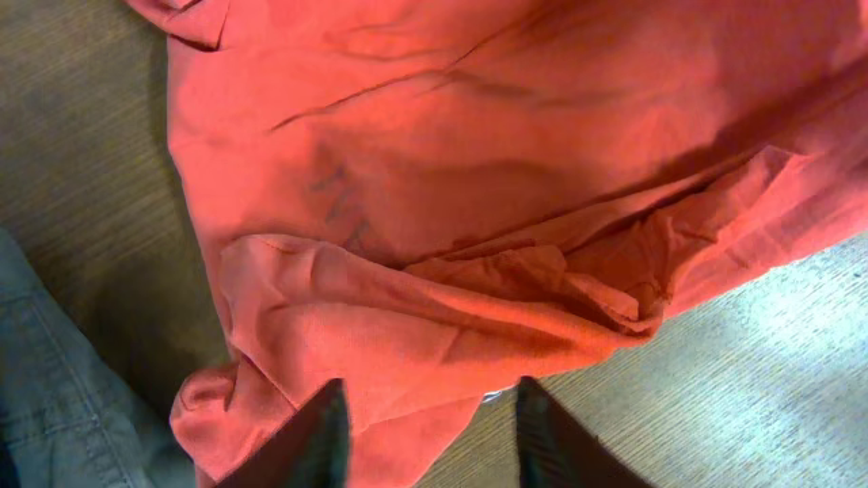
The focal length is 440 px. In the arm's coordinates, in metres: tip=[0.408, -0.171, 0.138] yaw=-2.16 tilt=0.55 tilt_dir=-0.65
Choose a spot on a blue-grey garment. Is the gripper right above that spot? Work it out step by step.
Blue-grey garment: at (56, 393)
Spot straight below the gripper: (424, 354)
Offset right in the image ≈ -0.161 m
Offset up in the image ≈ -0.026 m
Image right, in the arm's axes = (cos(yaw), sin(yaw)) = (cos(-2.16), sin(-2.16)) = (-0.556, -0.831)
Image up, in the arm's axes = (-sin(yaw), cos(yaw)) = (0.831, -0.556)
Move = offset right × image right + offset up × image up = -0.161 × (-0.556, -0.831) + (-0.026) × (0.831, -0.556) = (0.068, 0.148) m
New position = tip + move = (0.408, -0.171) + (0.068, 0.148) = (0.476, -0.023) m
Length of the move = √(0.068² + 0.148²) = 0.163 m
Lined up (within 0.02 m)? 0.163 ≥ 0.02, so no
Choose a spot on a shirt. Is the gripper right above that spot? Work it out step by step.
Shirt: at (448, 244)
Spot straight below the gripper: (424, 354)
Offset right in the image ≈ 0.013 m
Offset up in the image ≈ 0.047 m
Image right, in the arm's axes = (cos(yaw), sin(yaw)) = (cos(-2.16), sin(-2.16)) = (-0.556, -0.831)
Image up, in the arm's axes = (-sin(yaw), cos(yaw)) = (0.831, -0.556)
Move = offset right × image right + offset up × image up = 0.013 × (-0.556, -0.831) + 0.047 × (0.831, -0.556) = (0.032, -0.037) m
New position = tip + move = (0.408, -0.171) + (0.032, -0.037) = (0.440, -0.208) m
Length of the move = √(0.032² + (-0.037)²) = 0.049 m
Lined up (within 0.02 m)? 0.049 ≥ 0.02, so no
